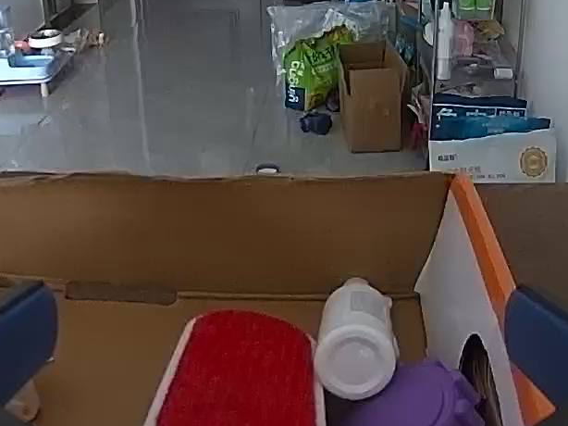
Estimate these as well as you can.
Input: Does the width of the box at pixel x=371, y=89 exceed 3 in?
a: Yes
b: No
Output: a
Input: Estimate the distance that separates the bottle at pixel x=355, y=357 and the box at pixel x=371, y=89.
a: 74.6 in
b: 131.7 in
c: 232.5 in
Output: a
Input: Distance of the bottle at pixel x=355, y=357 from the lens?
a: 9.0 in
b: 26.9 in
c: 46.5 in
d: 15.6 in
Output: a
